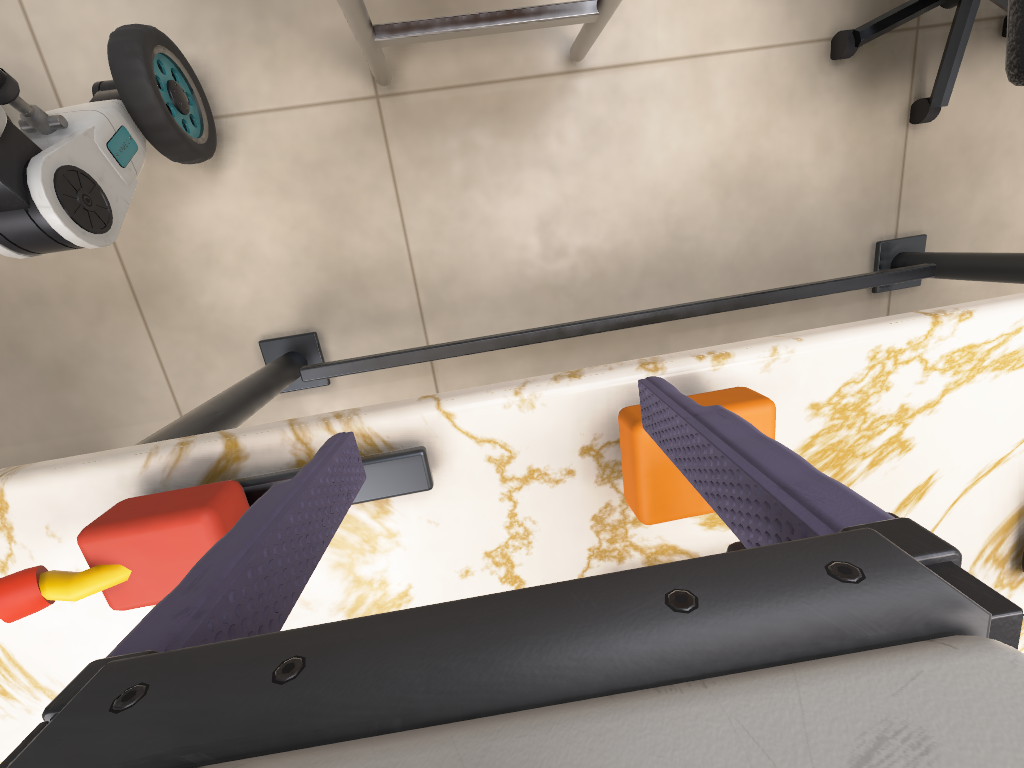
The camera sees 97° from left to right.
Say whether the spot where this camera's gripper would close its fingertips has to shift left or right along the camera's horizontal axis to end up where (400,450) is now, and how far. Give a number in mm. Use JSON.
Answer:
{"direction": "left", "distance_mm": 77}

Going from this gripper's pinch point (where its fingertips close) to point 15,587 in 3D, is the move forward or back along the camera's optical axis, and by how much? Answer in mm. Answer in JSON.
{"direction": "forward", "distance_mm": 47}

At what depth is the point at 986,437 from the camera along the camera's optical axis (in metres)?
0.412

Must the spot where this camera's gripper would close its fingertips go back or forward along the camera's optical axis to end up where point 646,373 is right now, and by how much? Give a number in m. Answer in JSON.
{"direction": "forward", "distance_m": 0.151}

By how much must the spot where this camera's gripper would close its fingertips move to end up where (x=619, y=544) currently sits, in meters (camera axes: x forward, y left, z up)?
(0.192, -0.100, -0.120)

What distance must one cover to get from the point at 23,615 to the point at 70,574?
0.104ft

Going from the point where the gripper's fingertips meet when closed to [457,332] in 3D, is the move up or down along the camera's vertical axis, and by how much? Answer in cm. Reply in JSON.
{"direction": "up", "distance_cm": 14.4}

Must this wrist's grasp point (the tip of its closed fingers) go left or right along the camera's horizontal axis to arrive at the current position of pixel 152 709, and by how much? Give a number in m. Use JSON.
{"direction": "left", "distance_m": 0.045}

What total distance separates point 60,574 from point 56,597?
0.012m

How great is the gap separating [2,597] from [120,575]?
0.177 feet

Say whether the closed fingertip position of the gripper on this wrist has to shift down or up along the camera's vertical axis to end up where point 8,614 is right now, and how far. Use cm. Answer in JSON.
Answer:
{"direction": "down", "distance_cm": 10.7}

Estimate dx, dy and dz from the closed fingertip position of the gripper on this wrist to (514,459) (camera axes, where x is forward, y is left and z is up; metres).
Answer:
(0.158, -0.008, -0.040)

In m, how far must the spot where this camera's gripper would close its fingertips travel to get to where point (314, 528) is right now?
0.086

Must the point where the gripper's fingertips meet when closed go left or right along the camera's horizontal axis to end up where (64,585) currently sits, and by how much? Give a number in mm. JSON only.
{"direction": "left", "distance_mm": 246}

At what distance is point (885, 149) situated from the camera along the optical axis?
3.558 feet

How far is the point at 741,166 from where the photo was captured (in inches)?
41.65

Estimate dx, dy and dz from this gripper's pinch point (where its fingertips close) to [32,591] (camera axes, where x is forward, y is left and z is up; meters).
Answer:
(0.050, 0.266, -0.097)

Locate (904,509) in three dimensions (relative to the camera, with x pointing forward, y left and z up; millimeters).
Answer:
(425, -367, -117)

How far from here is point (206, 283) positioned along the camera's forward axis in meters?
0.999

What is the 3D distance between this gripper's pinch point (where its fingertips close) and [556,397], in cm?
15.2
